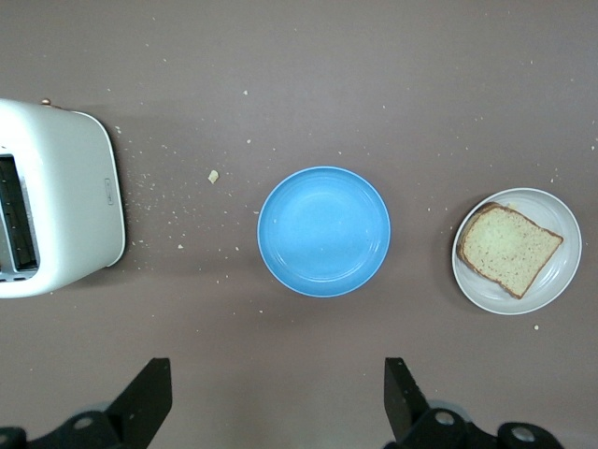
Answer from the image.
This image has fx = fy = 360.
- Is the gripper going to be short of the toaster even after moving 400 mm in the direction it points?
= No
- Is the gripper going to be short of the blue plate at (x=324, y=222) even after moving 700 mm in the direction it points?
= No
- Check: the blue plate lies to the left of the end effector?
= No
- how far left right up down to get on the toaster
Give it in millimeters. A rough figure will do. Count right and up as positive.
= [-262, 51]
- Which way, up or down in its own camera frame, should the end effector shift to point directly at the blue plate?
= up
